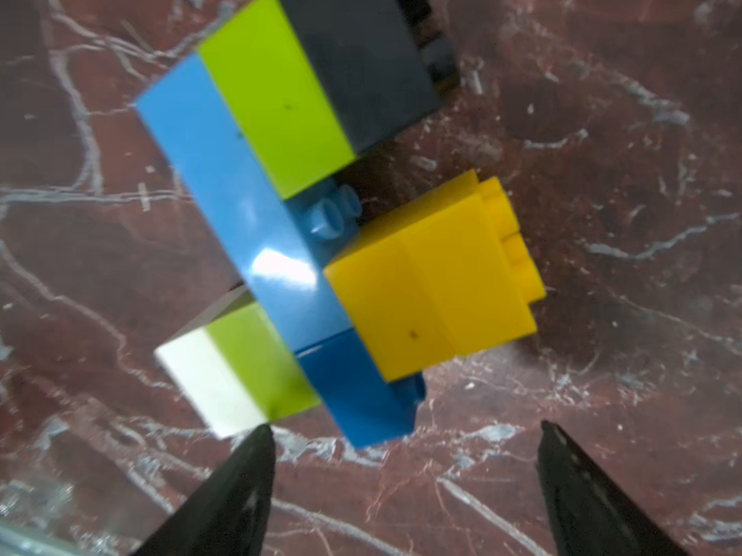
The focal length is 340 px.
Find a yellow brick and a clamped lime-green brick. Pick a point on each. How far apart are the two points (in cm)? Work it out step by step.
Yellow brick: at (435, 281), depth: about 7.8 cm
Clamped lime-green brick: at (255, 58), depth: about 7.1 cm
Gap across the image: about 5.8 cm
Depth gap = 7.8 - 7.1 = 0.7 cm
Straight-line distance = sqrt(gap across the image^2 + depth gap^2) = sqrt(5.8^2 + 0.7^2) = 5.8 cm
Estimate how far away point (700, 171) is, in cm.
8.8
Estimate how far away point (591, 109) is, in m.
0.088
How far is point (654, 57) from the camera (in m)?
0.082
